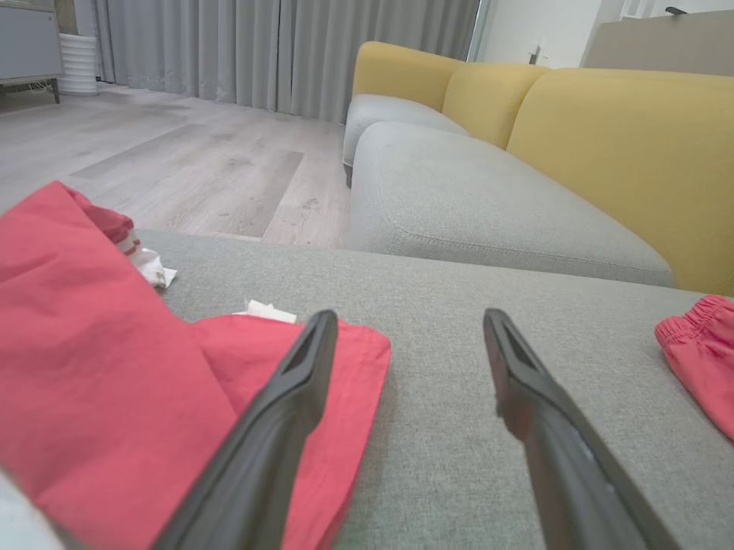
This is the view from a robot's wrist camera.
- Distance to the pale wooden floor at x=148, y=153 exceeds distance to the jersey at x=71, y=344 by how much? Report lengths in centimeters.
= 163.3
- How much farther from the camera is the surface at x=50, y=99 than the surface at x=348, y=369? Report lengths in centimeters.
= 219.7
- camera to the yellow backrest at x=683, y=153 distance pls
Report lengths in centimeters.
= 67.4
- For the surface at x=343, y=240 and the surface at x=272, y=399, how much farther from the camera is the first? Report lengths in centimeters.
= 117.5
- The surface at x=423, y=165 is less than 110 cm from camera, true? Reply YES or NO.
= YES
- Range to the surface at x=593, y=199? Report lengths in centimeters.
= 91.9
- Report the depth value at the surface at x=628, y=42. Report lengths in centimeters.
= 129.4
